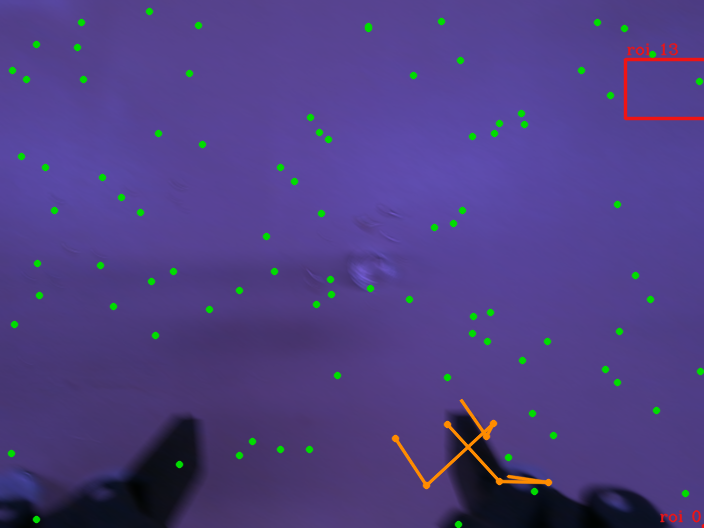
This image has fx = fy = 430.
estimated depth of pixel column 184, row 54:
559 millimetres
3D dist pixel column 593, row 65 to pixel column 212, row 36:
499 millimetres
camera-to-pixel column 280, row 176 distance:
576 millimetres
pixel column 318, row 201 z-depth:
579 millimetres
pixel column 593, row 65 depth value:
549 millimetres
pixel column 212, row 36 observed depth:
555 millimetres
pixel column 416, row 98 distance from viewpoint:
559 millimetres
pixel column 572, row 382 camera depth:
605 millimetres
